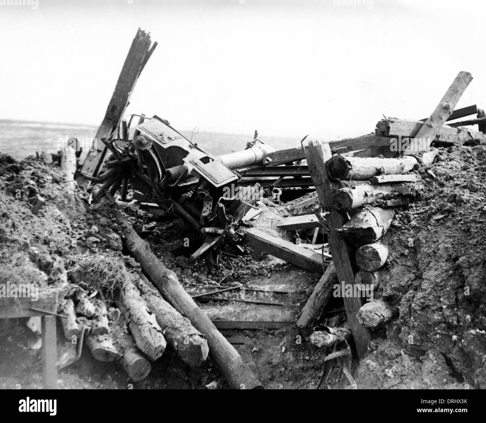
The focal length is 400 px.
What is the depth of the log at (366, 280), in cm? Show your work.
Edges: (355, 274), (378, 282)
Physical span ≈ 27.3 cm
Span in pixels = √((378 − 355)² + (282 − 274)²) = 24 px
Distance from the camera = focal length × physical span ÷ span in pixels = 400 × 27.3 ÷ 24 = 455.0 cm
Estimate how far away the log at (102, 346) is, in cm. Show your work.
Edges: (86, 337), (118, 356)
Physical span ≈ 38.3 cm
Span in pixels = √((118 − 86)² + (356 − 337)²) = 37 px
Distance from the camera = focal length × physical span ÷ span in pixels = 400 × 38.3 ÷ 37 = 414.1 cm
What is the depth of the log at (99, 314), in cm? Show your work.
Edges: (101, 300), (99, 334)
Physical span ≈ 37.6 cm
Span in pixels = √((101 − 99)² + (334 − 300)²) = 34 px
Distance from the camera = focal length × physical span ÷ span in pixels = 400 × 37.6 ÷ 34 = 442.4 cm
